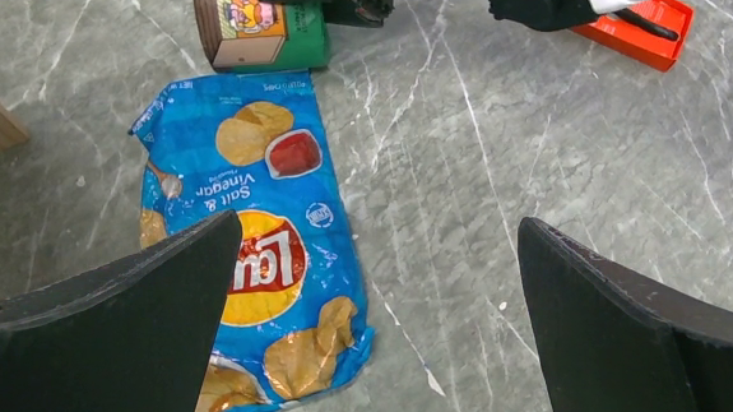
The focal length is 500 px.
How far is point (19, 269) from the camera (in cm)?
41.4
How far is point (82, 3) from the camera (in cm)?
55.7
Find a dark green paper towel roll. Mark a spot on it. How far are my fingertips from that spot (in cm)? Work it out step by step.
Where the fingertips would meet: pixel (376, 227), depth ≈ 14.9 cm
Dark green paper towel roll: pixel (263, 14), depth ≈ 44.1 cm
Forward = object depth − fingertip depth = 44.1 − 14.9 = 29.2 cm
Right of the fingertips ≈ -11.2 cm
Down from the fingertips ≈ -15.3 cm
Total distance = √(forward² + right² + down²) = √(29.2² + (-11.2)² + (-15.3)²) = 34.8 cm
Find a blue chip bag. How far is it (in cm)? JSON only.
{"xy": [253, 254], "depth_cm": 41.1}
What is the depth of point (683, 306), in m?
0.082
